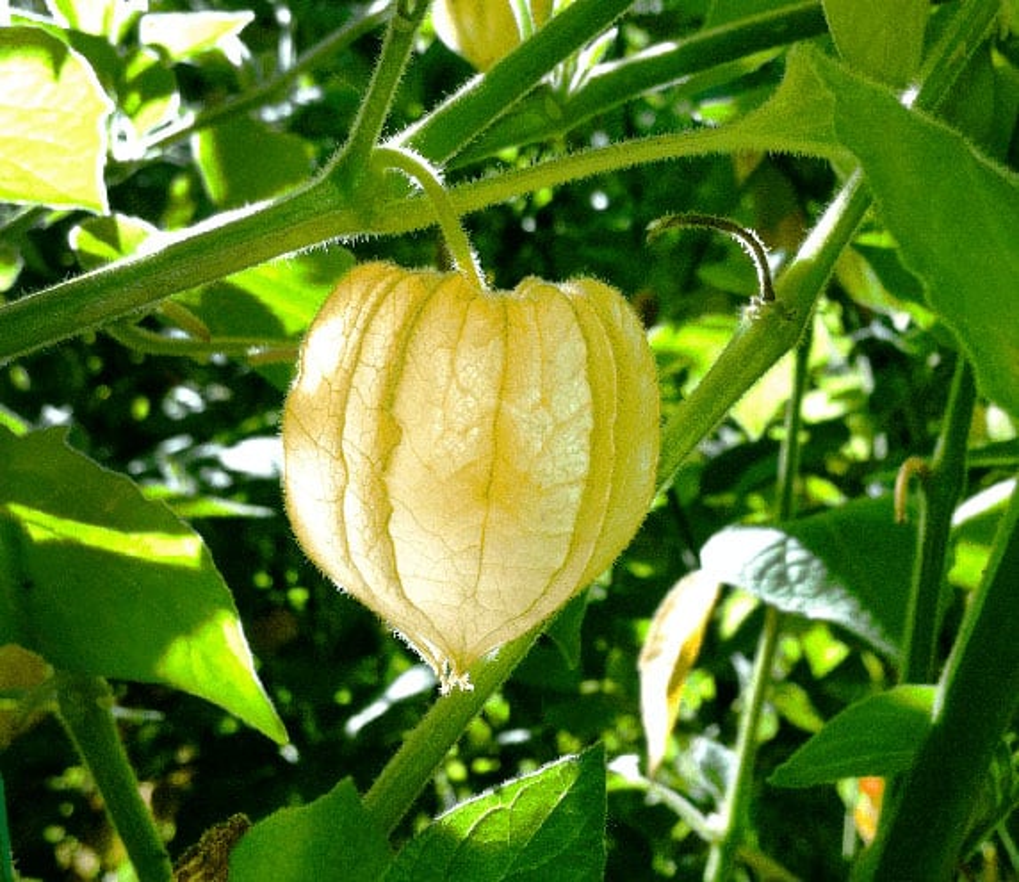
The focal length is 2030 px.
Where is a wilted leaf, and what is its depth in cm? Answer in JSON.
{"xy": [672, 656], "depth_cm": 27.7}
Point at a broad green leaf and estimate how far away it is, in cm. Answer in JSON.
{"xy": [825, 569], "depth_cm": 25.1}
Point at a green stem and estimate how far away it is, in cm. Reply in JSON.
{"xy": [768, 649], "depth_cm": 29.6}
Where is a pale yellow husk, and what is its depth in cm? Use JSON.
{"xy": [469, 449], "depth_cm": 19.1}
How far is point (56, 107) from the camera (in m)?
0.192
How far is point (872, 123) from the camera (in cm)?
16.1
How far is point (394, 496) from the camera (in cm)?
19.5
